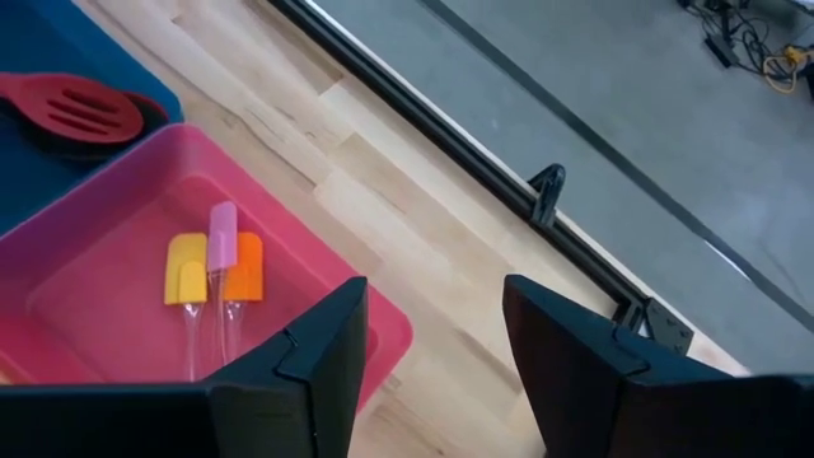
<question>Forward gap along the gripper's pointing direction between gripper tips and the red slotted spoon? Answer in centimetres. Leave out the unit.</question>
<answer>25.0</answer>
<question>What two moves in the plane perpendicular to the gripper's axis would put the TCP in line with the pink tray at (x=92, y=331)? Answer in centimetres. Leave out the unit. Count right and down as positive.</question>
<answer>(-25.3, 13.3)</answer>
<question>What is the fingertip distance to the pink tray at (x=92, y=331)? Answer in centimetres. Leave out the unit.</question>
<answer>33.3</answer>
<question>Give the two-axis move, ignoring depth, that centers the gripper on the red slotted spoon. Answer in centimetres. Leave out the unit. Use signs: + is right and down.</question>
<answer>(-28.4, -3.1)</answer>
